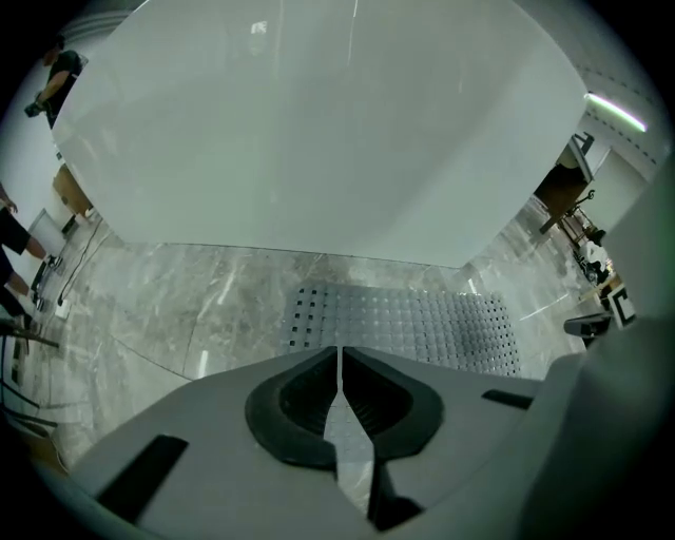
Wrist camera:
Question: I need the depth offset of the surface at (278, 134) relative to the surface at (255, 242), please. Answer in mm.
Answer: -197 mm.

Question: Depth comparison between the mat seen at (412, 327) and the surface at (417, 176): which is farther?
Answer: The mat seen at (412, 327).

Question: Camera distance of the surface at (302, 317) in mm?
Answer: 311 mm.

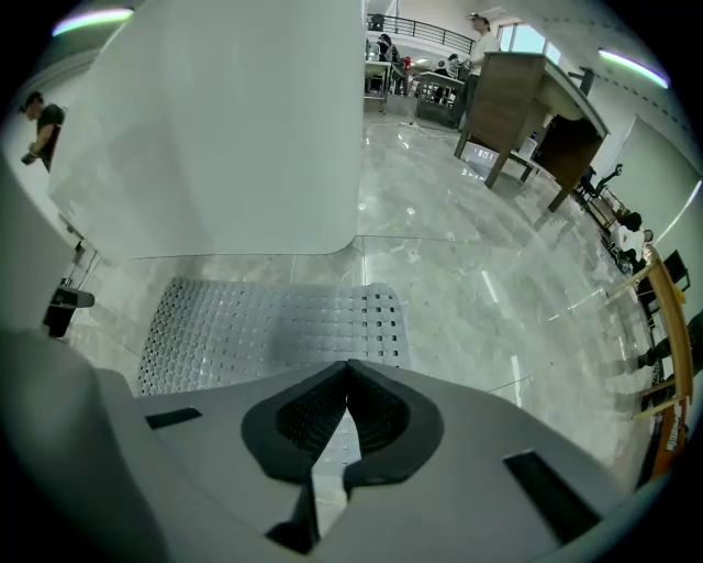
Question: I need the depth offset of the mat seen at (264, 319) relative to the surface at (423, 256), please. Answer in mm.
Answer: -95 mm.

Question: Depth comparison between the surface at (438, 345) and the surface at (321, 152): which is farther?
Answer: The surface at (438, 345).

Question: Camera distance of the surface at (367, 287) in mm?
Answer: 355 mm.

